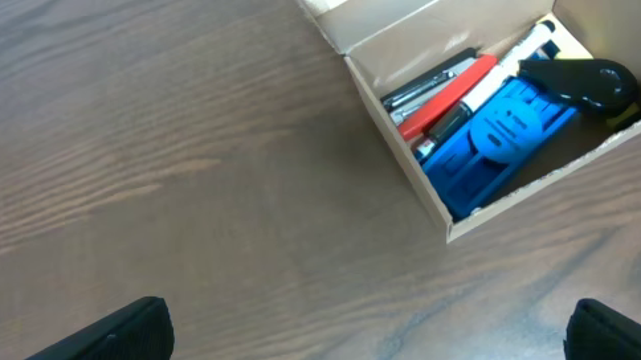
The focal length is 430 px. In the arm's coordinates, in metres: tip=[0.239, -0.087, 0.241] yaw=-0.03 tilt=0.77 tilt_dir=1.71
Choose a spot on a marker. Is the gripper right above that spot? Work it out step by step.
Marker: pixel (539, 36)
Going straight down, the gripper lands at: (413, 310)
Offset right in the picture ≈ 0.110 m
Offset up in the picture ≈ 0.216 m
Picture right, in the arm's axes = (cos(yaw), sin(yaw)) = (cos(-0.03), sin(-0.03)) = (1.000, -0.030)
Picture up, in the arm's axes = (-sin(yaw), cos(yaw)) = (0.030, 1.000)
Move = offset right · picture right + offset up · picture up = 0.110 · (1.000, -0.030) + 0.216 · (0.030, 1.000) = (0.116, 0.213) m
Goal = tip + move = (0.239, -0.087) + (0.116, 0.213) = (0.355, 0.126) m
Length of the move = √(0.116² + 0.213²) = 0.243 m
Lined up (within 0.02 m)? 0.243 ≥ 0.02, so no
